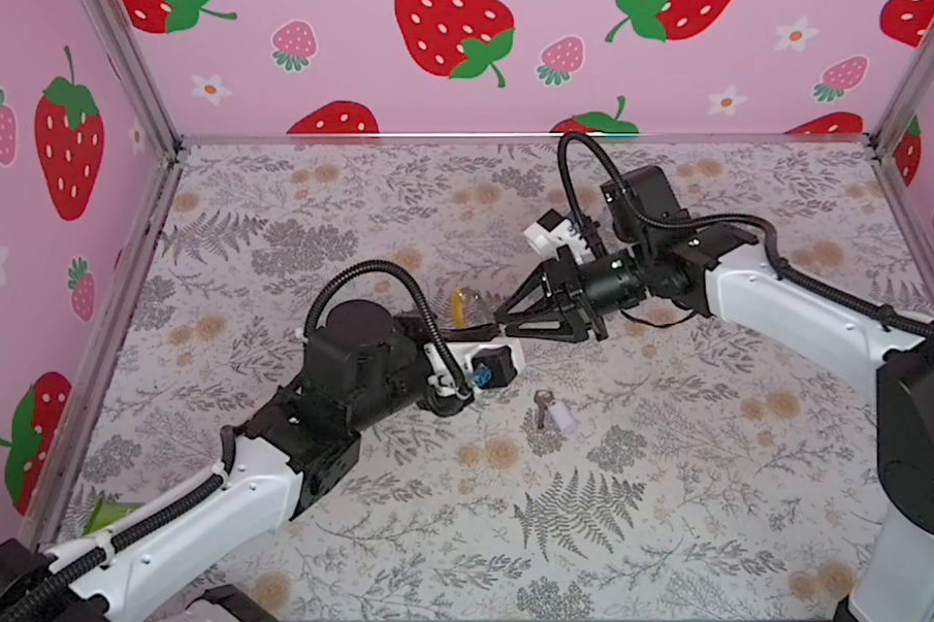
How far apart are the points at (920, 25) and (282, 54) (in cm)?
95.4
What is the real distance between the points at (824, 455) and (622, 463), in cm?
24.4
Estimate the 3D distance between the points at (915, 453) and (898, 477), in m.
0.034
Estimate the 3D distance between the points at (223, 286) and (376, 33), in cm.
43.1
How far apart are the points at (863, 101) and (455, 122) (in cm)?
66.4
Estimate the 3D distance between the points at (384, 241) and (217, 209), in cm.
26.9
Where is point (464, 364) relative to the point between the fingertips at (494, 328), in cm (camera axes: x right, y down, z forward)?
-2.8, 1.2, -13.2
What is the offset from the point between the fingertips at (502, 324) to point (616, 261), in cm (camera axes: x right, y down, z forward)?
11.5, -7.0, -4.2
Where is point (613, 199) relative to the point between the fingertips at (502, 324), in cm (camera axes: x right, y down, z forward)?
11.1, -13.3, -5.1
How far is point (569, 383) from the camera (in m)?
0.964
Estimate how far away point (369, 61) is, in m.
1.173
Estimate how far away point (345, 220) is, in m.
1.142
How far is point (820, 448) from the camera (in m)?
0.910
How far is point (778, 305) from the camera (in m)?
0.600
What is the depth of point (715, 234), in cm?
69.1
